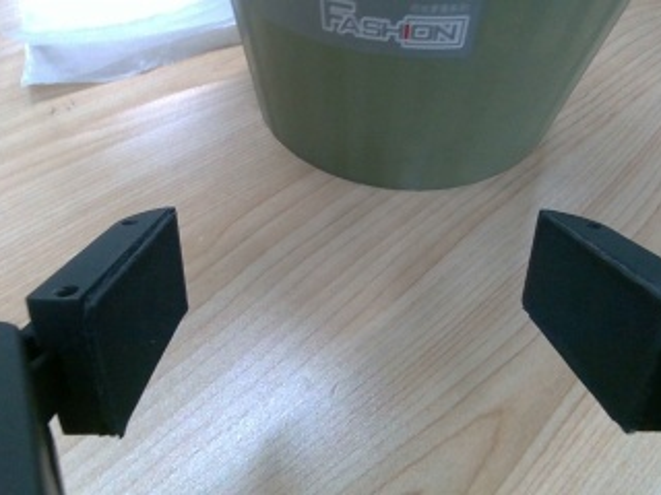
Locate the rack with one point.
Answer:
No rack in view
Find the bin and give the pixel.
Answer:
(420, 93)
